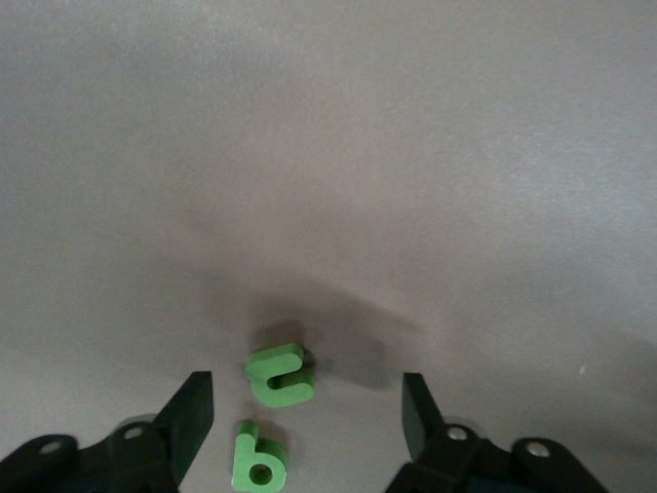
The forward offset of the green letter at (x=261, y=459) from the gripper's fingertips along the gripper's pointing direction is 0.5 centimetres.
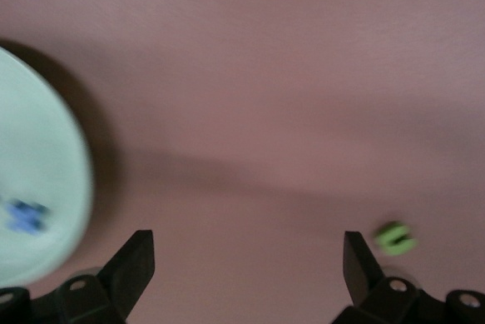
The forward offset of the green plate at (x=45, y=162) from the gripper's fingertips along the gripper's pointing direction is 8.8 centimetres.
